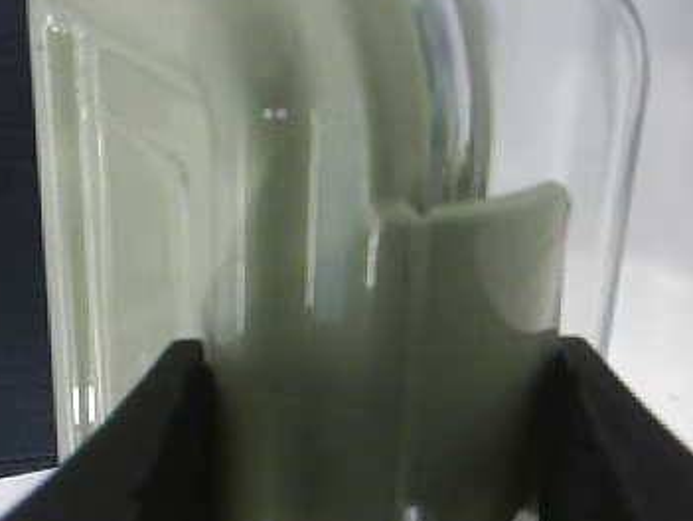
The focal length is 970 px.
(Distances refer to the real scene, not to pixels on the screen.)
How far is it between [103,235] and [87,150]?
1.2 cm

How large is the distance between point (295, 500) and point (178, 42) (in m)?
0.047

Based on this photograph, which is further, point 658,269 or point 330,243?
point 658,269

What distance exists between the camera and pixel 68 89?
0.435ft

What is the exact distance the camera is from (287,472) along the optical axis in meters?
0.097

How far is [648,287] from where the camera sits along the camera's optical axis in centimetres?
21.9

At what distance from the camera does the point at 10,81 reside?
0.357 meters

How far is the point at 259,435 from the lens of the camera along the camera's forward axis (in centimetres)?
9.8

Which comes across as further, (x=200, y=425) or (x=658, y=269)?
(x=658, y=269)

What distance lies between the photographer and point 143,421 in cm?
9.6

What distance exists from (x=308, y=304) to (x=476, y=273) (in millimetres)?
16

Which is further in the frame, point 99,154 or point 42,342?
point 42,342

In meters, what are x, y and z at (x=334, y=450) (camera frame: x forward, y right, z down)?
(0.092, -0.001, 0.018)

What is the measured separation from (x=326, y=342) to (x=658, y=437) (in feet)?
0.108

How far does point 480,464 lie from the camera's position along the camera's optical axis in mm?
94

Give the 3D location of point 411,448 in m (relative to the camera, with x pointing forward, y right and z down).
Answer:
(0.089, 0.006, 0.017)

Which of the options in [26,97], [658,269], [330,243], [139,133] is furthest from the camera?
[26,97]

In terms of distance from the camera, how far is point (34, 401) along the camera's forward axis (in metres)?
0.386

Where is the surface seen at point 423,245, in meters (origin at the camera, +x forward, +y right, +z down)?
(0.081, 0.007, -0.001)

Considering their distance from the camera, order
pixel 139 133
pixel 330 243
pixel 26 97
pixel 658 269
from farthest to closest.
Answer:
pixel 26 97
pixel 658 269
pixel 139 133
pixel 330 243

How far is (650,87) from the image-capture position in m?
0.209

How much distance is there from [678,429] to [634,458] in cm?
14.2

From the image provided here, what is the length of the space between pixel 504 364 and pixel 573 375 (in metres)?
0.017
